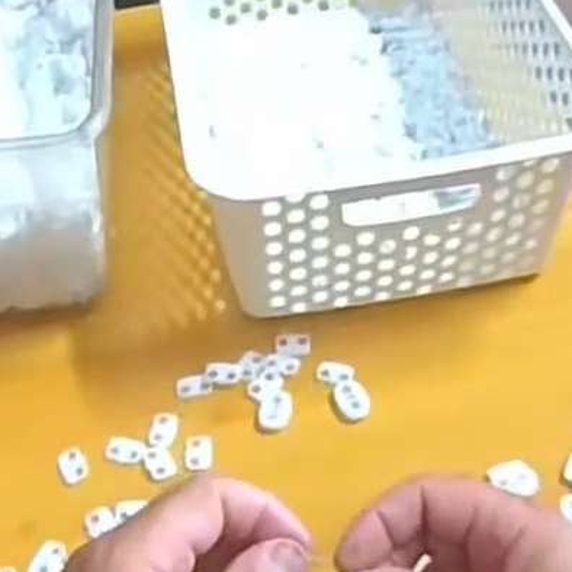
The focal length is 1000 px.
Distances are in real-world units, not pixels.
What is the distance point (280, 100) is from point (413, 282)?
0.626ft

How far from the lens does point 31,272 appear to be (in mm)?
517

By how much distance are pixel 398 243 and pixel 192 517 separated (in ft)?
0.66

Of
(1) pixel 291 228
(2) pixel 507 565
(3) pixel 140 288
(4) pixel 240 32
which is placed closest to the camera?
(2) pixel 507 565

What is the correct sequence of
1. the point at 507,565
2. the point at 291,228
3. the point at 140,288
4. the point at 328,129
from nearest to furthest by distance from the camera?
the point at 507,565 < the point at 291,228 < the point at 140,288 < the point at 328,129

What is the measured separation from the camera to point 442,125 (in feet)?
2.04

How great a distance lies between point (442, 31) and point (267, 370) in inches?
12.10

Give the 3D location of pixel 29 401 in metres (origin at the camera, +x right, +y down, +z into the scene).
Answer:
(-0.132, 0.059, 0.516)

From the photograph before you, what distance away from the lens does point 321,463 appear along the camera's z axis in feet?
1.59

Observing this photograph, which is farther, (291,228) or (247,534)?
(291,228)

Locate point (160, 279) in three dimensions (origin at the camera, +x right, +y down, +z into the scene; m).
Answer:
(-0.071, -0.004, 0.569)

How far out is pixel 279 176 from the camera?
0.57 metres

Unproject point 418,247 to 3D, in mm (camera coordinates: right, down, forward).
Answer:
(67, -19, 503)

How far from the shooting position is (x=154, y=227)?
595mm

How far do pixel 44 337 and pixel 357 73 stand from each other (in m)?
0.28

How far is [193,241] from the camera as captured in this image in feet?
1.92

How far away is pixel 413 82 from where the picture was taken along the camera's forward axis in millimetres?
648

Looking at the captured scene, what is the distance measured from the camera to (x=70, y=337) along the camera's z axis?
0.55 metres

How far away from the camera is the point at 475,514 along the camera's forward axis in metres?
0.36

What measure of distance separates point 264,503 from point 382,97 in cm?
35.2

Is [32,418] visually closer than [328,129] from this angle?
Yes

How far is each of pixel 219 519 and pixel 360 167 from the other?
0.28m

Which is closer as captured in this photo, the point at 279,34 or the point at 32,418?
the point at 32,418
